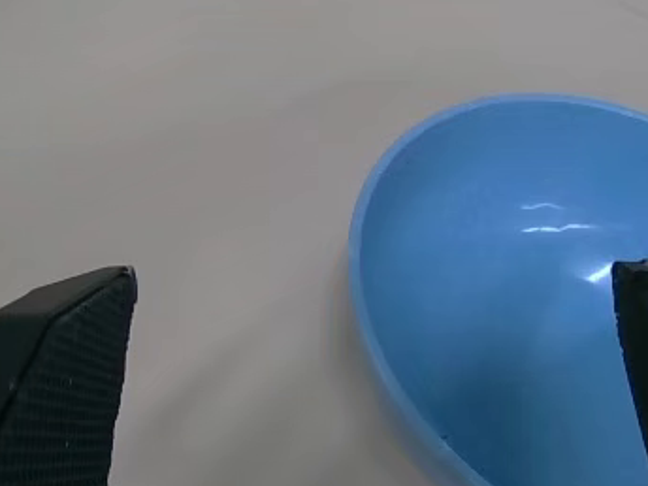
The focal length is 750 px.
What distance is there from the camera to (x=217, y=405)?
187 mm

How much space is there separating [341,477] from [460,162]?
9.3 centimetres

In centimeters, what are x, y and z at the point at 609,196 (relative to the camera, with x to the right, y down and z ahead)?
(8.6, -1.4, 22.4)

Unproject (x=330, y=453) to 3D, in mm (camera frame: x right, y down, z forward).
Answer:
(2, 51, 185)

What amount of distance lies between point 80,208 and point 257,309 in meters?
0.062

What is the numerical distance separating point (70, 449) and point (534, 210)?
0.584ft

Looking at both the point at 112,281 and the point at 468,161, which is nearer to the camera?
the point at 112,281

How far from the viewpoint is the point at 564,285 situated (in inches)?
8.69

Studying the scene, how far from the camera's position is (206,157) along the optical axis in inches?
9.30

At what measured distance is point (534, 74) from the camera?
11.34 inches

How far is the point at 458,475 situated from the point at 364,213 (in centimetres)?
6.7

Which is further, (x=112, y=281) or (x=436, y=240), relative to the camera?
(x=436, y=240)

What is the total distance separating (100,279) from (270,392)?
10.4 centimetres

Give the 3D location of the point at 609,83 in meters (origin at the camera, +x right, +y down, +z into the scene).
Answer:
(0.112, -0.063, 0.292)

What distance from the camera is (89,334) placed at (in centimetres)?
8.6

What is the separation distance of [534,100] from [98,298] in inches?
6.26

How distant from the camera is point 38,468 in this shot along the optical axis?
0.070 meters

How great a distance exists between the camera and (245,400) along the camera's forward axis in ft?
0.621

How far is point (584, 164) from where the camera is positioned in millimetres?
223

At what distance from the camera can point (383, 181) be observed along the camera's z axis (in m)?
0.194
